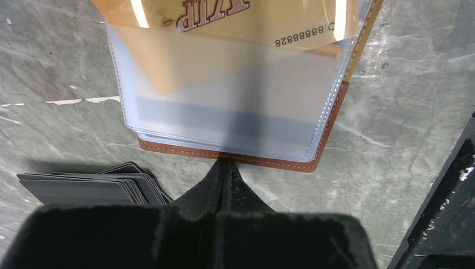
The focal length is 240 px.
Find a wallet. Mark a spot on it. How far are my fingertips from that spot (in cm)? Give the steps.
Where the fingertips would meet: pixel (226, 164), depth ≈ 14.9 cm
Wallet: pixel (233, 98), depth ≈ 10.5 cm
Ahead = object depth − fingertip depth = 10.5 − 14.9 = -4.4 cm
Right of the fingertips ≈ 0.5 cm
Down from the fingertips ≈ -3.4 cm
Total distance = √(ahead² + right² + down²) = √((-4.4)² + 0.5² + (-3.4)²) = 5.6 cm
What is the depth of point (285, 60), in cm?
9.2
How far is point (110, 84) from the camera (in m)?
0.12
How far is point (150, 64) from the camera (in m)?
0.10
